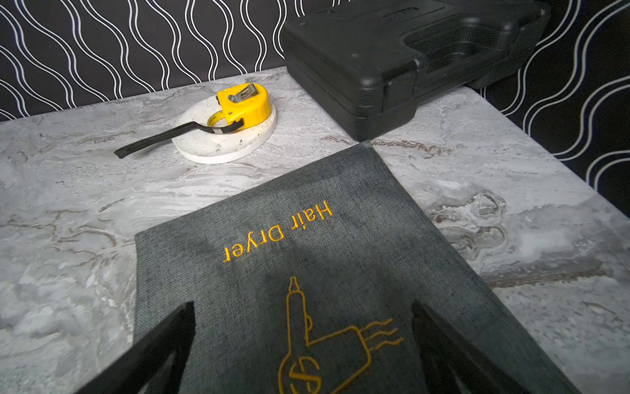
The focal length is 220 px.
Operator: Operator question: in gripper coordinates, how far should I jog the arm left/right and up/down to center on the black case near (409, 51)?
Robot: 9 cm right, 11 cm up.
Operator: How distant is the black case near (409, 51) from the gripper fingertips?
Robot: Around 22 cm.
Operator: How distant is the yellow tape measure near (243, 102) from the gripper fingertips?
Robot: Around 22 cm.
